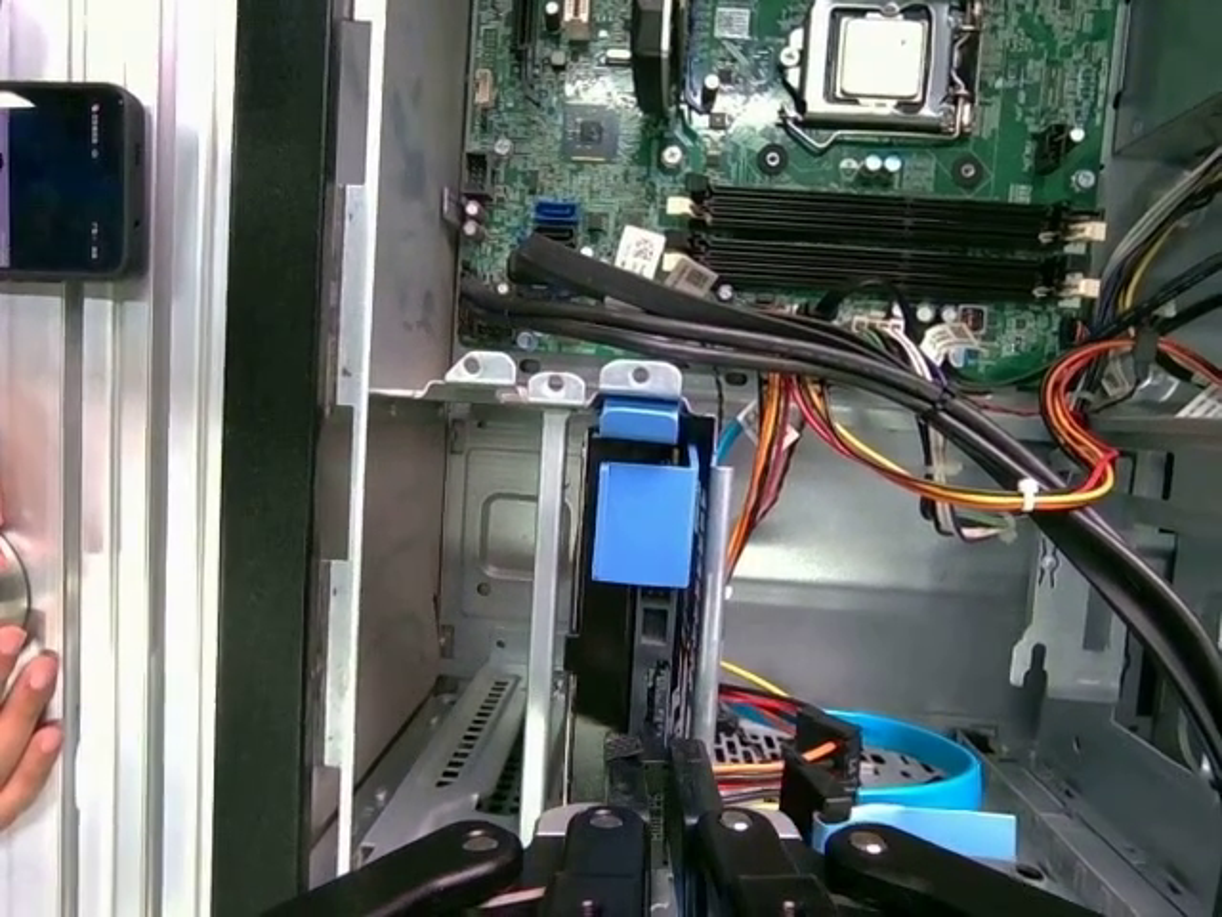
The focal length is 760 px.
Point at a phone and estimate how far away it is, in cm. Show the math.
Position in the image: (73, 218)
Opposite edges: (73, 85), (73, 279)
Span in pixels = 279 - 85 = 194 px
Actual span ≈ 7.9 cm
Distance from the camera = focal length × actual span / span in pixels = 760 × 7.9 / 194 = 30.9 cm
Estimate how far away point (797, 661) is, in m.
0.32
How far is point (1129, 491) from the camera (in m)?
0.26
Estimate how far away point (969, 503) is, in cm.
21.7
